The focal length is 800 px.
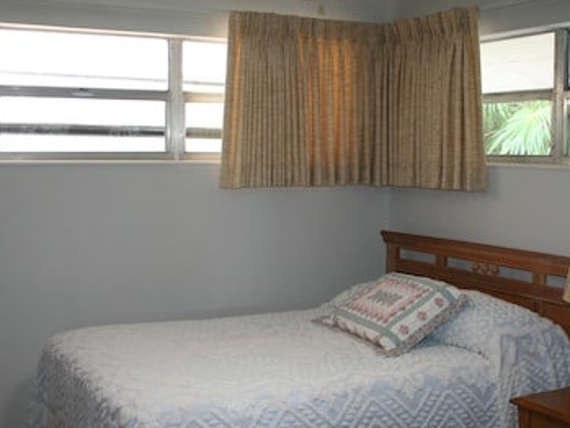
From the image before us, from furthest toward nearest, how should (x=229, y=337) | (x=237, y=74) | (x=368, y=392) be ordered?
(x=237, y=74)
(x=229, y=337)
(x=368, y=392)

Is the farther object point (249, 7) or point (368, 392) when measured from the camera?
point (249, 7)

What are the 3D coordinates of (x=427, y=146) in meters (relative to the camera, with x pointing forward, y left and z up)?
(4.24, -0.76, 0.36)

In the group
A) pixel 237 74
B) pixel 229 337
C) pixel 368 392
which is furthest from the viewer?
pixel 237 74

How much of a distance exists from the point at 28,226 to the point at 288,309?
4.84 ft

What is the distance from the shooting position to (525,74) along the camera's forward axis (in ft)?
12.8

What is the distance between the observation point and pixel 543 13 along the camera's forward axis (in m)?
3.66

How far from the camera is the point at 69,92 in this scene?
4.09m

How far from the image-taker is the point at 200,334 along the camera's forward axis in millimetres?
3598

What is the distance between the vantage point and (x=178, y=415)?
8.47 ft

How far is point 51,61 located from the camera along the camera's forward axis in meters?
4.04

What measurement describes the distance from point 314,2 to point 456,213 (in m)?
1.42

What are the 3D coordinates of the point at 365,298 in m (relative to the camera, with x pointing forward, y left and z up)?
(3.66, -0.37, -0.39)

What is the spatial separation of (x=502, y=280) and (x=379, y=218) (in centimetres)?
115

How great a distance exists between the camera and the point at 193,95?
4322mm

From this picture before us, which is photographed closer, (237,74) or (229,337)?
(229,337)

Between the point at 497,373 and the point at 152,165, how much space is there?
6.66ft

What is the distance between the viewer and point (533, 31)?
3755mm

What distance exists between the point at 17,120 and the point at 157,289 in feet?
3.60

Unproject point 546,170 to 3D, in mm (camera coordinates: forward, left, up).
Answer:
(3661, -1214, 201)

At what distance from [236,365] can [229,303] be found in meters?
1.29

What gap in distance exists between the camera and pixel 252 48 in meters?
4.23
